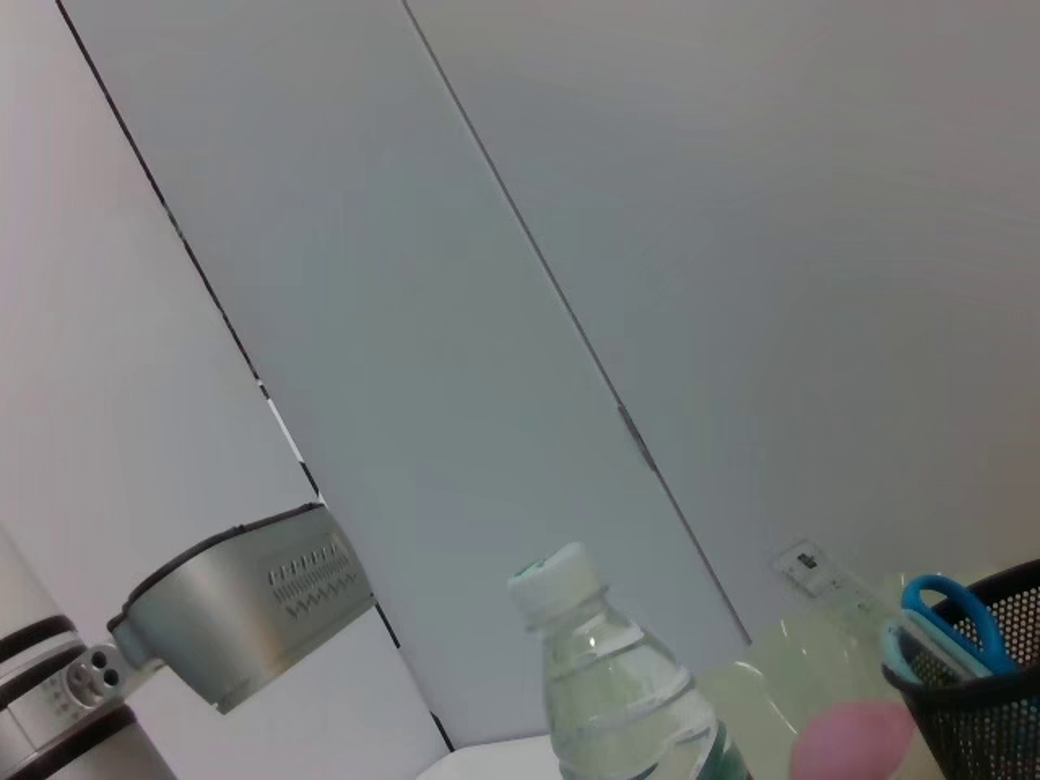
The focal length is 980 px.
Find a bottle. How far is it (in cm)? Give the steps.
Location: (616, 684)
Edge pixels: (550, 730), (672, 652)
Span in pixels = sqrt((672 - 550)^2 + (730 - 652)^2) = 145 px
Actual span: about 5.2 cm
Depth = focal length * actual span / span in pixels = 980 * 5.2 / 145 = 35.1 cm
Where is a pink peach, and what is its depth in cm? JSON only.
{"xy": [850, 740], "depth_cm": 40.3}
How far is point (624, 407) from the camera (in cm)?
64.0
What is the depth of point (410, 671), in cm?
92.9
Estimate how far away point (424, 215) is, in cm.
70.5
